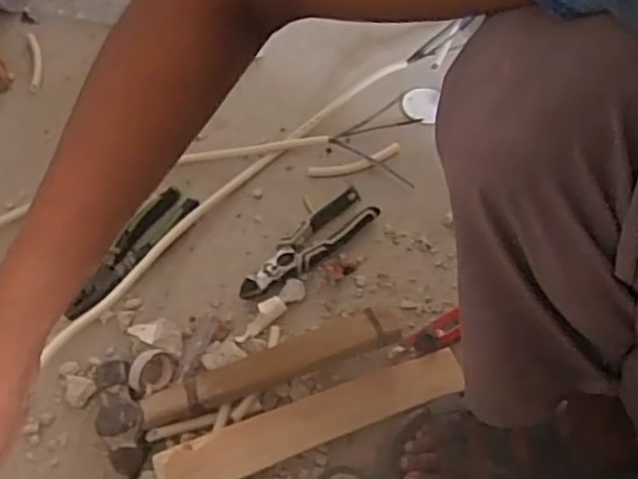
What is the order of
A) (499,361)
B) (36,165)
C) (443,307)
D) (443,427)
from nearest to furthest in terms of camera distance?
(499,361), (443,427), (443,307), (36,165)

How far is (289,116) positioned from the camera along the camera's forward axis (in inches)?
35.60

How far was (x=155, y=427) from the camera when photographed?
646 millimetres

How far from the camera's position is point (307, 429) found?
646mm

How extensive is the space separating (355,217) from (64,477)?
0.402 meters

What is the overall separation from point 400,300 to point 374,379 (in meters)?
0.108

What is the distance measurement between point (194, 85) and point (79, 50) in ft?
2.103

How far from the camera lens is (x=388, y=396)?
0.672 meters

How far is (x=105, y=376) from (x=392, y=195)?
382 millimetres

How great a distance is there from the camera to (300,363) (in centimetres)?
65.6

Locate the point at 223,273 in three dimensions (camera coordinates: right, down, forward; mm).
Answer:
(-106, 38, 761)

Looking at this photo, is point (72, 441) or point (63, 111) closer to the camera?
point (72, 441)

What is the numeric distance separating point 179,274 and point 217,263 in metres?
0.044

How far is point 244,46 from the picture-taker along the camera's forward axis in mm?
384

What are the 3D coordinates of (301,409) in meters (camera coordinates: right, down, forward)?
(-0.017, 0.161, 0.650)

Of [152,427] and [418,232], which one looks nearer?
[152,427]

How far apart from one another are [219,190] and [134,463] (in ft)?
1.051

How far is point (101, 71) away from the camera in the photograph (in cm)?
35.8

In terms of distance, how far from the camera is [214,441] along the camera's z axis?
629mm

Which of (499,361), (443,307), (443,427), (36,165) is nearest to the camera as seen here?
(499,361)

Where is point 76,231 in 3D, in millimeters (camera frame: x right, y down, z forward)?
(-132, -5, 375)

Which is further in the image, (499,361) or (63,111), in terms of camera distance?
(63,111)

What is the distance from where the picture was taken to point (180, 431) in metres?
0.654
